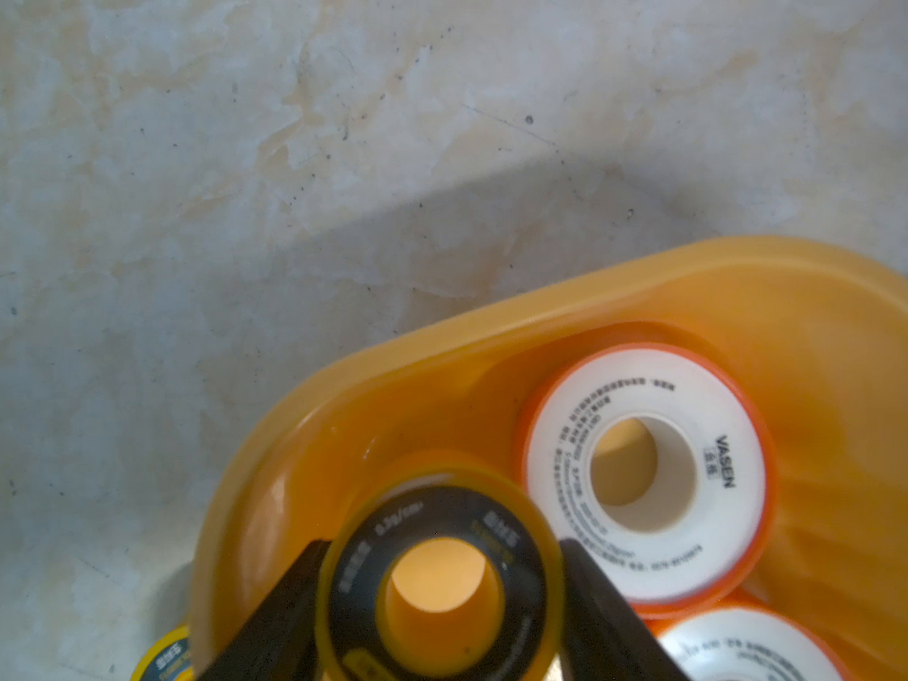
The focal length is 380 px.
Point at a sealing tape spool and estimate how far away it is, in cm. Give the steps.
Location: (677, 547)
Endpoints: (558, 375), (754, 563)
Size in the image = sqrt((754 - 558)^2 + (563 - 375)^2) = 272 px
Actual size: about 7.2 cm
Distance = focal length * actual size / size in the image = 380 * 7.2 / 272 = 10.1 cm
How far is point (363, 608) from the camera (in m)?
0.068
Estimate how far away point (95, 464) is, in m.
0.147
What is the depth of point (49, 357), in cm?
15.1
